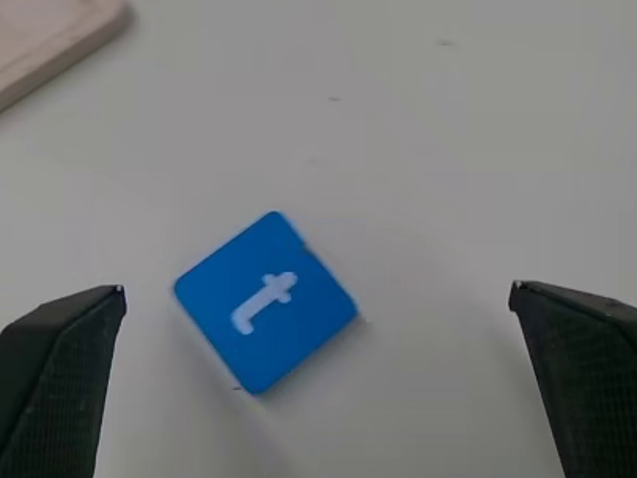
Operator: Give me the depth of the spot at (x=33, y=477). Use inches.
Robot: Maybe 2.4 in.
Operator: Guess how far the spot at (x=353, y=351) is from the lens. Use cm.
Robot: Around 13.9 cm.
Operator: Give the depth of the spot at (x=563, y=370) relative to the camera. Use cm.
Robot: Close to 9.0 cm.
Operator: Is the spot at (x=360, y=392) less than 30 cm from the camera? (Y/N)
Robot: Y.
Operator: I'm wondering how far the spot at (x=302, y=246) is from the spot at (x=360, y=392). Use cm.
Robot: That's roughly 3.5 cm.
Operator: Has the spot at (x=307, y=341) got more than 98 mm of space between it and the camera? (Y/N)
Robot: Y.
